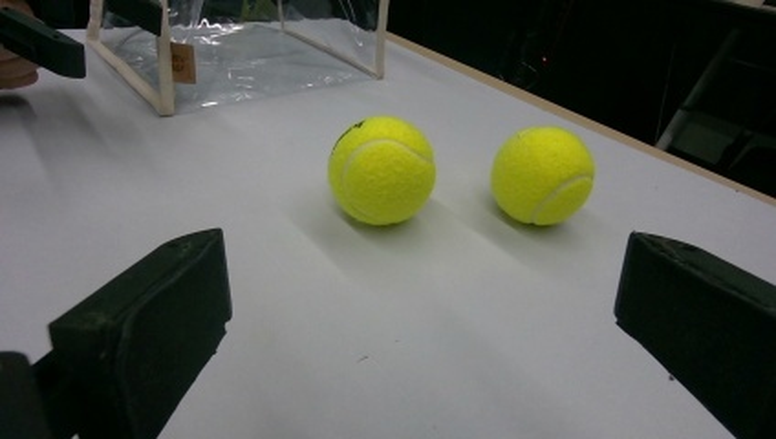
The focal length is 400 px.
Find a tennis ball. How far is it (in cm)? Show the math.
Location: (381, 160)
Edges: (381, 116), (381, 224)
Size in the image = 224 − 116 = 108 px
True size ≈ 6.3 cm
Depth = focal length × true size / size in the image = 400 × 6.3 / 108 = 23.3 cm
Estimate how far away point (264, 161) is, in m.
0.300
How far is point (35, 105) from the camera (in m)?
0.318
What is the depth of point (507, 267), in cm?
24.6
